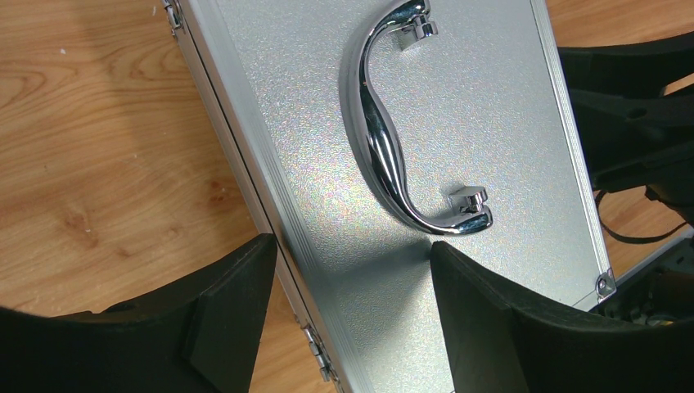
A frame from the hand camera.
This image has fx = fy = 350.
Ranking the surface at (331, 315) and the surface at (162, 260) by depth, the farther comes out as the surface at (162, 260).
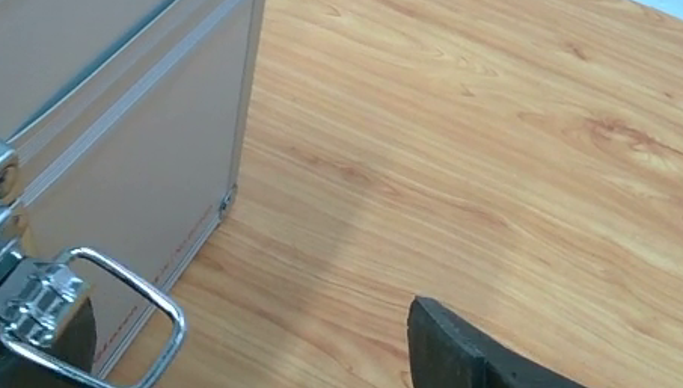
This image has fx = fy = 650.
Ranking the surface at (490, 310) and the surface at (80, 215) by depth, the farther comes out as the surface at (490, 310).
